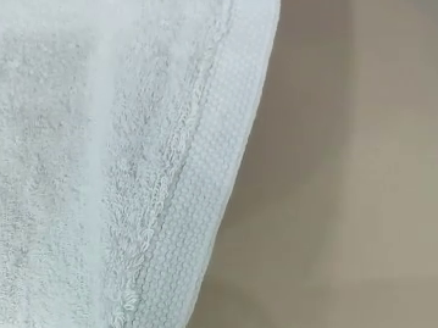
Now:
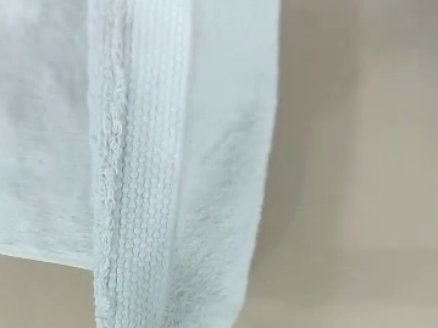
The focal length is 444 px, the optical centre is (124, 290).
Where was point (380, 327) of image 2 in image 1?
out of view
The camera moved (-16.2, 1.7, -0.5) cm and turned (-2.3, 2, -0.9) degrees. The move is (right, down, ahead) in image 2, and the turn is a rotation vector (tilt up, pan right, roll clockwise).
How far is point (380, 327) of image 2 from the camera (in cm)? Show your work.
Match in image 1: out of view, so can't triangulate
Depth by eye ~ 24.6 cm
